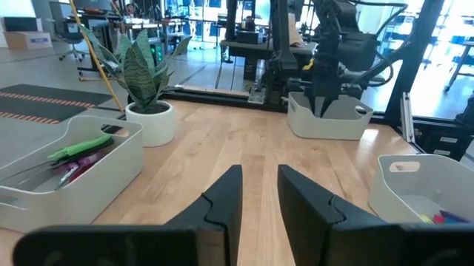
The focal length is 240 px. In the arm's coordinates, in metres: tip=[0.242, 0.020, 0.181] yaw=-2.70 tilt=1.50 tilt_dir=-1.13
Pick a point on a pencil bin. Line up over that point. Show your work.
Pencil bin: pixel (37, 206)
Going straight down, the gripper lands: below the image
Offset right in the image ≈ -0.219 m
Offset up in the image ≈ 0.110 m
Image right, in the arm's axes = (cos(yaw), sin(yaw)) = (cos(-2.70), sin(-2.70)) = (-0.904, -0.427)
Image up, in the arm's axes = (-sin(yaw), cos(yaw)) = (0.427, -0.904)
Move = offset right · image right + offset up · image up = -0.219 · (-0.904, -0.427) + 0.110 · (0.427, -0.904) = (0.245, -0.006) m
Target = tip + move = (0.242, 0.020) + (0.245, -0.006) = (0.487, 0.014) m
Distance to move = √(0.245² + (-0.006)²) = 0.245 m
Lined up before the move (within 0.02 m)? 0.245 ≥ 0.02, so no
